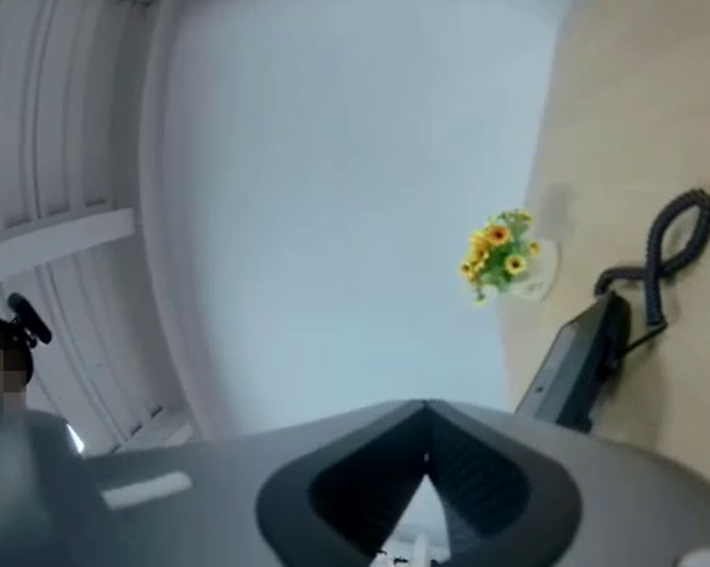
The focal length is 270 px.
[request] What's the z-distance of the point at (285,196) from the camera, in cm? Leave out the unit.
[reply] 103.6
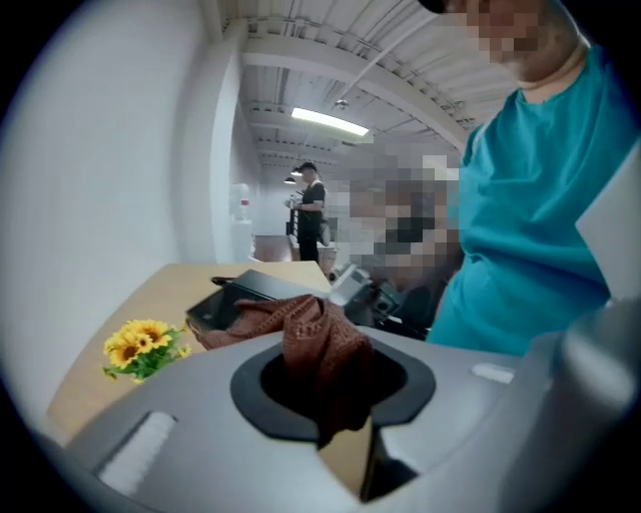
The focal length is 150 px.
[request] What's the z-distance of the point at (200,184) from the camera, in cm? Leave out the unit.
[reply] 86.3
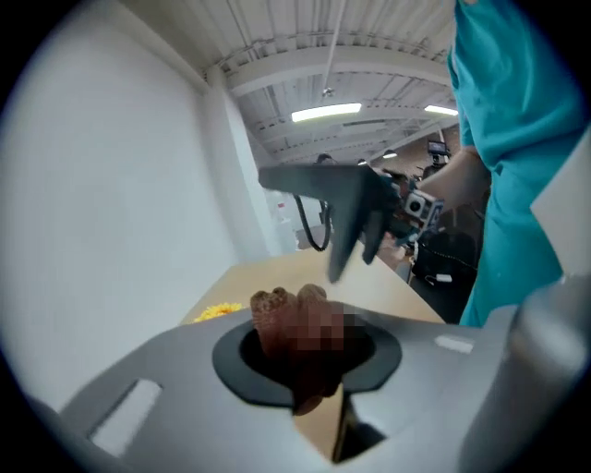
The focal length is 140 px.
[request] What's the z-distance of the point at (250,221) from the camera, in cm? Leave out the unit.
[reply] 125.9
